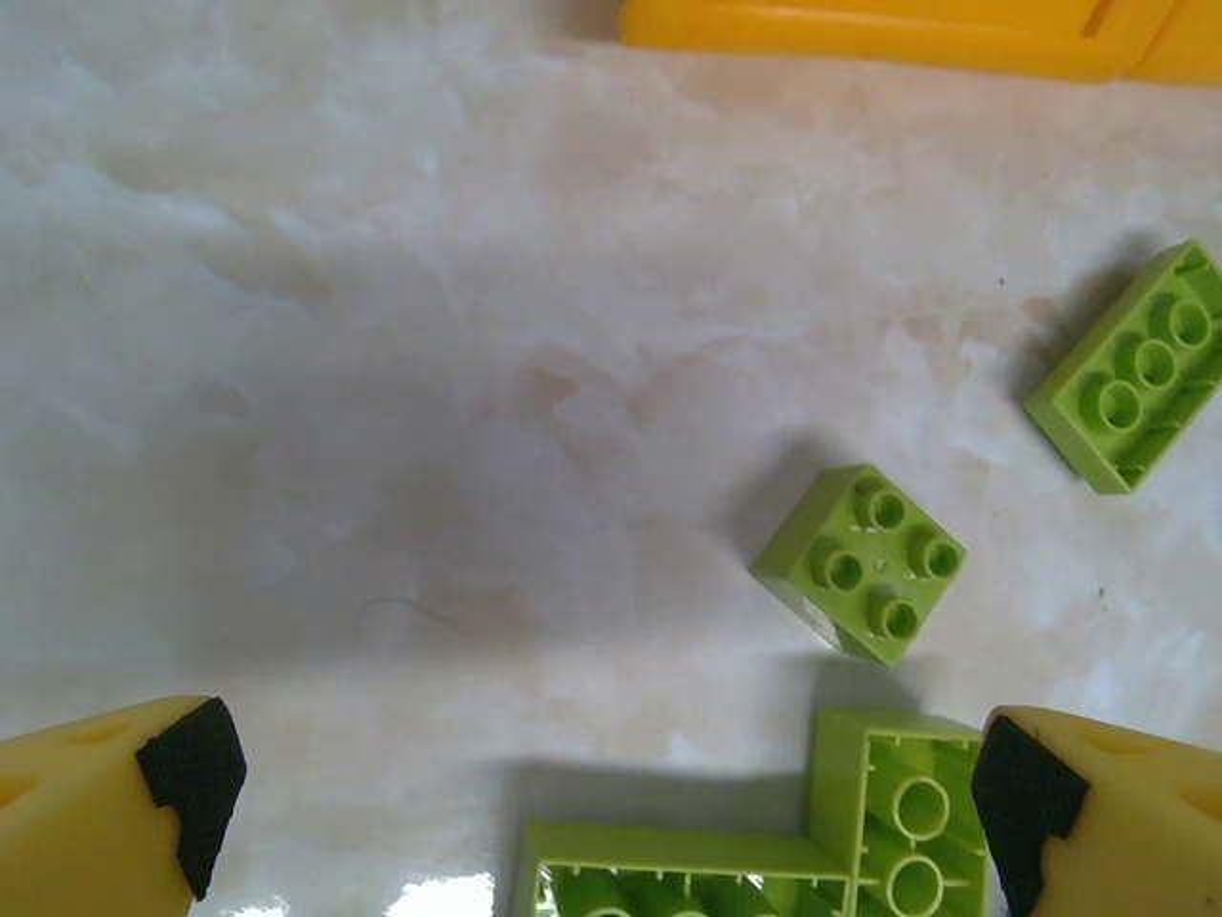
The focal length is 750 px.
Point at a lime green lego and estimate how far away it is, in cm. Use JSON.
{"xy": [1117, 402], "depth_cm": 18.8}
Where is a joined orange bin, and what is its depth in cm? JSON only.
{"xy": [1062, 39], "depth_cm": 16.2}
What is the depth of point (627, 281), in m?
0.17
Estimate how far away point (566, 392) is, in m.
0.17
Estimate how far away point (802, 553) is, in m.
0.16
